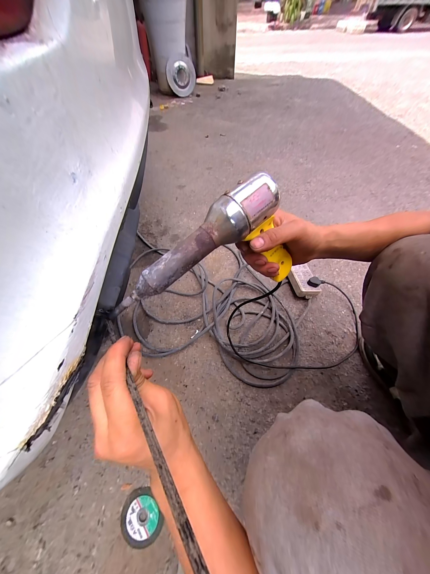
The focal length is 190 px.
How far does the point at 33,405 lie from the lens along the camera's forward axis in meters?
0.146

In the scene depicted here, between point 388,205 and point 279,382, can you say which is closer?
point 279,382

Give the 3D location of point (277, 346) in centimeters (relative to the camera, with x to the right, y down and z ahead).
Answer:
(17.7, 17.0, 53.7)

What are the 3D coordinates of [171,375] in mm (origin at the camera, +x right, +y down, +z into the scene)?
(-121, 246, 526)

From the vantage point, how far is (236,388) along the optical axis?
1.630 ft

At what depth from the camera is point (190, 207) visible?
908mm

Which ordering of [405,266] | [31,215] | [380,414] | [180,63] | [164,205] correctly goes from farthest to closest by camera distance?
[180,63] → [164,205] → [380,414] → [405,266] → [31,215]

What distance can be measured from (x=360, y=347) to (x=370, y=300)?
339mm

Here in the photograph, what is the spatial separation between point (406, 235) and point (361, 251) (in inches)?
2.37

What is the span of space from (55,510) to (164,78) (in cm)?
220.7

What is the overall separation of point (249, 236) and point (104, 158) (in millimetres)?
173

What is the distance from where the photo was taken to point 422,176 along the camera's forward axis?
1.006m

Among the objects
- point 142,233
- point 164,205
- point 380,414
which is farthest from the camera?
point 164,205

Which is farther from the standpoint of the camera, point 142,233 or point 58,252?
point 142,233

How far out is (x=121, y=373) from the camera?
158 mm

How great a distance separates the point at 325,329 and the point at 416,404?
0.291 metres

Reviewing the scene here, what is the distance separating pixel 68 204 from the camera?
0.144 meters

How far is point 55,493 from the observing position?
41.0 centimetres

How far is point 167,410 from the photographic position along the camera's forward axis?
175 millimetres

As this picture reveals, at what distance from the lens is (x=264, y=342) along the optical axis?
0.556 meters

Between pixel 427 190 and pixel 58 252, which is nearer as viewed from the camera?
pixel 58 252

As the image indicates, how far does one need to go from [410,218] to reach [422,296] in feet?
0.460

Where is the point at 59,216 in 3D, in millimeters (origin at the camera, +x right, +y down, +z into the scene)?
(-114, -51, 138)
